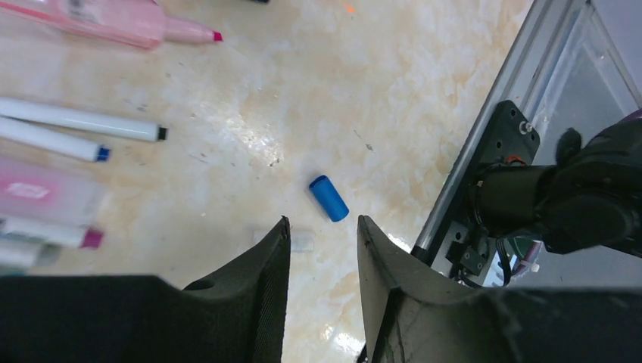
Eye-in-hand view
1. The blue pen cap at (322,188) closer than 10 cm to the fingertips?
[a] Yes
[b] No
[a] Yes
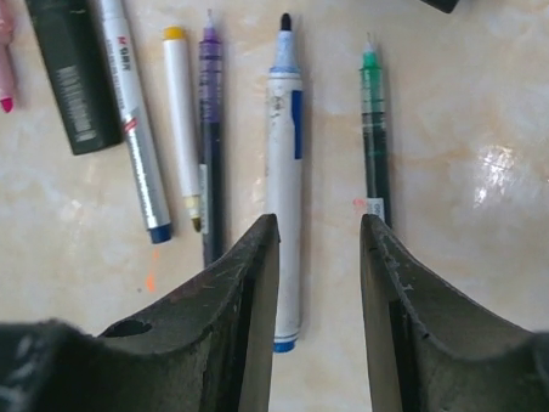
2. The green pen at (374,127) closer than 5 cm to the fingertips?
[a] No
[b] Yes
[a] No
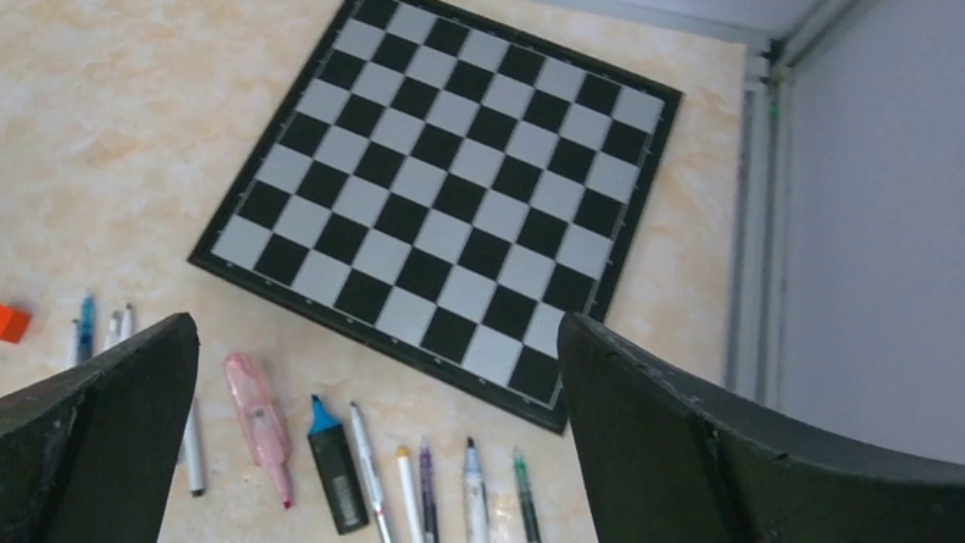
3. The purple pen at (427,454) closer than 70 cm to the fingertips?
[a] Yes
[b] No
[a] Yes
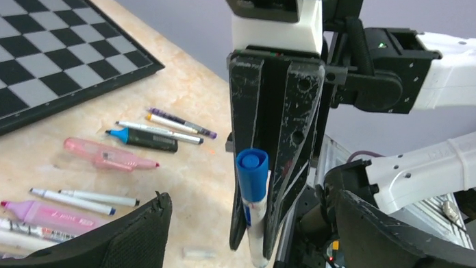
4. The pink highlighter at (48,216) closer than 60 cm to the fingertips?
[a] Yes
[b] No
[a] Yes
